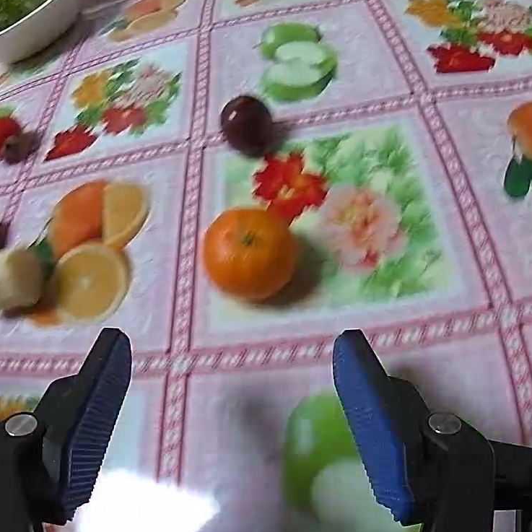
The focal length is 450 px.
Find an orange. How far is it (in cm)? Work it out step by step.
Pixel: (248, 252)
Edge pixels: (203, 239), (296, 267)
Size in the image = √((296 − 203)² + (267 − 239)²) = 97 px
Actual size ≈ 3.5 cm
Distance from the camera = focal length × actual size ÷ size in the image = 450 × 3.5 ÷ 97 = 16.2 cm
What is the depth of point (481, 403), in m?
0.119
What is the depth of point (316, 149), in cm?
20.8
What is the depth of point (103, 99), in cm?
29.3
